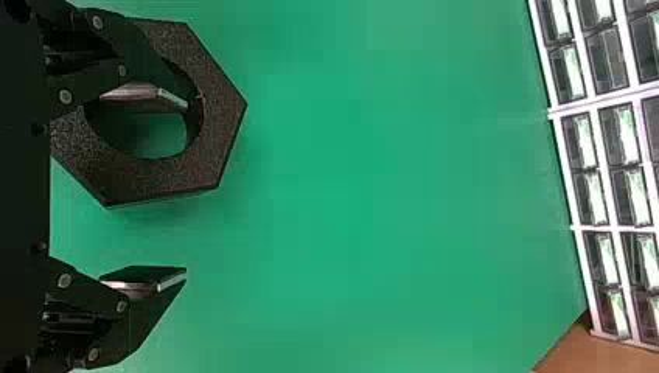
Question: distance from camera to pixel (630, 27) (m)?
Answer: ~0.37 m

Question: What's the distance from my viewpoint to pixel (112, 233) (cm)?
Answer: ~19 cm

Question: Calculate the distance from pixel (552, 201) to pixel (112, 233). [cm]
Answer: ~50 cm

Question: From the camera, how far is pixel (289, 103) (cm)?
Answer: ~25 cm

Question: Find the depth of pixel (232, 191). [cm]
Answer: ~22 cm

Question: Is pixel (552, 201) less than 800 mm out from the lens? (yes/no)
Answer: yes

